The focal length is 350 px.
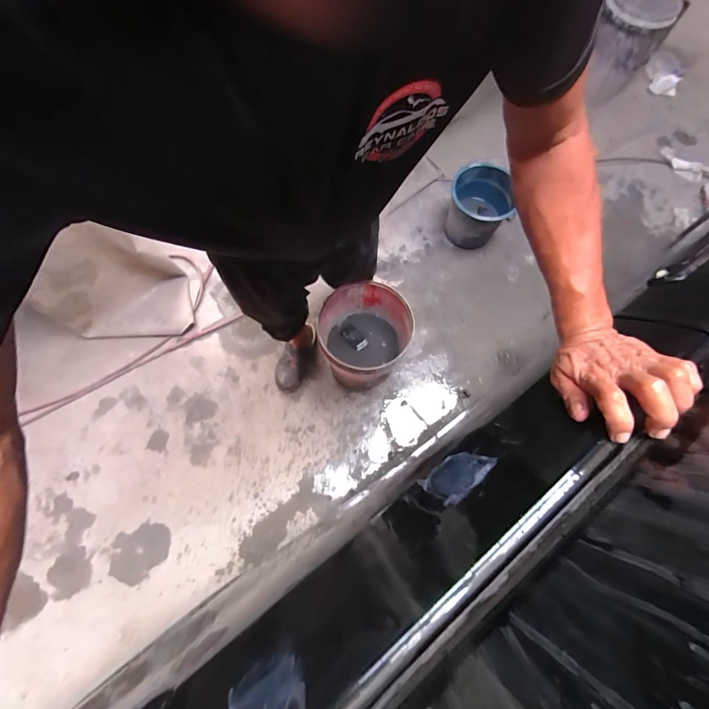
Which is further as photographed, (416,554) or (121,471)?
(121,471)

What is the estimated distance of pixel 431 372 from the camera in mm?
1328

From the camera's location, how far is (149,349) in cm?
132.8

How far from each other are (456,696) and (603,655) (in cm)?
9.5

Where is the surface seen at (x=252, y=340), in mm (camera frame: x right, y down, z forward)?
(-394, -55, 1356)

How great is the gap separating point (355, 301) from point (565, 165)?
0.848m

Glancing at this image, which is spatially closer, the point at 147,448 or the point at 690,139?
the point at 147,448

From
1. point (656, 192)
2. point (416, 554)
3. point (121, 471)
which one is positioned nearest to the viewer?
point (416, 554)

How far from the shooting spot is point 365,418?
1273 mm

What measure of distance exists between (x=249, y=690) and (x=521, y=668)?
0.720ft

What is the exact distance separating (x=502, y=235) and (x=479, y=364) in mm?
604

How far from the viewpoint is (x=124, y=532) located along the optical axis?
1.146 m

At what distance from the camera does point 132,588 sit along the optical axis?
110.2 cm

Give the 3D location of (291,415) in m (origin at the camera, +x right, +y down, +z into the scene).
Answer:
(-0.227, 0.220, 1.269)

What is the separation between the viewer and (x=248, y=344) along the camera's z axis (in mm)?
1352

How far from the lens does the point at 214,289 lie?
1433 mm

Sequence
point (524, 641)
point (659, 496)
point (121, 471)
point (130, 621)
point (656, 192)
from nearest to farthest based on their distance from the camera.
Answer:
1. point (524, 641)
2. point (659, 496)
3. point (130, 621)
4. point (121, 471)
5. point (656, 192)

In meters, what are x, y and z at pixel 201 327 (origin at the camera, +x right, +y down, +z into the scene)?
(-0.595, -0.106, 1.359)

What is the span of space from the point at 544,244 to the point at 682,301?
0.530 meters

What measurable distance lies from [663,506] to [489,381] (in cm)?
109.7

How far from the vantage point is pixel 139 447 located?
4.036ft

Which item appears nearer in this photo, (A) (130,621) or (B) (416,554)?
(B) (416,554)

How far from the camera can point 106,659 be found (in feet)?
3.328
